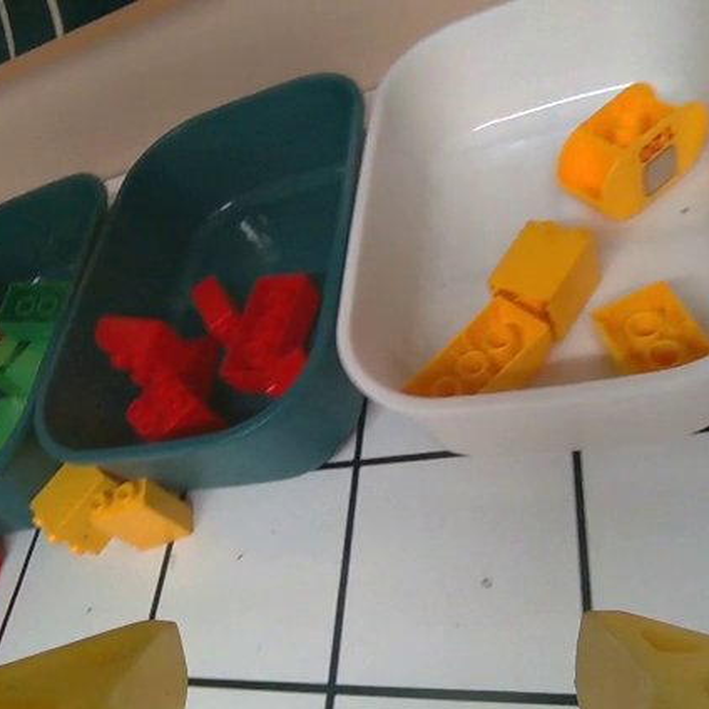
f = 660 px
side offset the yellow legos at pixel (544, 278): Right 0.074 m.
fingertip plane to the yellow legos at pixel (544, 278): 0.207 m.
